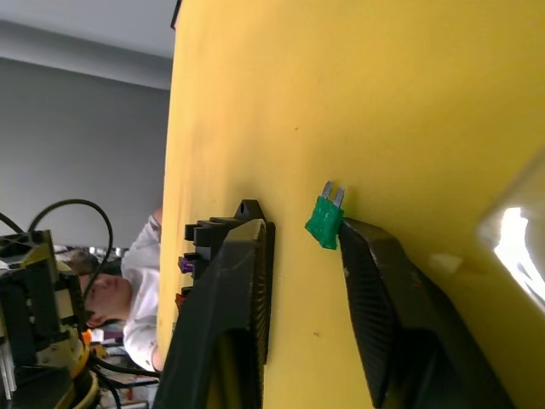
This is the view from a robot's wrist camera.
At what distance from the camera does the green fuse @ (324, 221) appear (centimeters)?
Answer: 9.8cm
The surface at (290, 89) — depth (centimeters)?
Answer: 13.6cm
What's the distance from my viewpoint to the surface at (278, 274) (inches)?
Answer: 5.3in
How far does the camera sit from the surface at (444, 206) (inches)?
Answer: 2.8in
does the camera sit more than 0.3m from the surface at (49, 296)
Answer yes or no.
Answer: No
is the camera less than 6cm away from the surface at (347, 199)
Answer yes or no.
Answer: No
